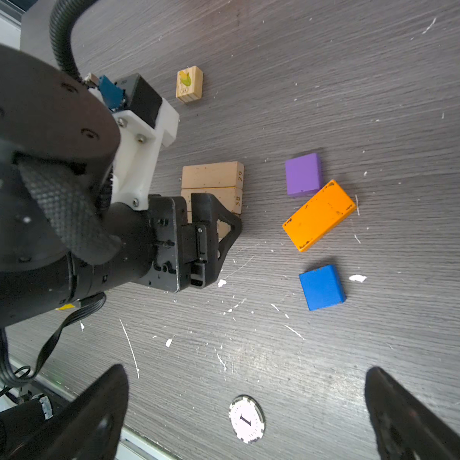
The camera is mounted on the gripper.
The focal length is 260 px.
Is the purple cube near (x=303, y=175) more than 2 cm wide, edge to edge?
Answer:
Yep.
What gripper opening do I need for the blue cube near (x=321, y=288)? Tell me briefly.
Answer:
About 3.1 cm.
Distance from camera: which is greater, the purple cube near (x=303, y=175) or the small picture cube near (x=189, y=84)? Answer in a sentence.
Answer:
The small picture cube is more distant.
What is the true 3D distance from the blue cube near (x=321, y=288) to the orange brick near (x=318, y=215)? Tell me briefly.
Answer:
Just about 5.7 cm.
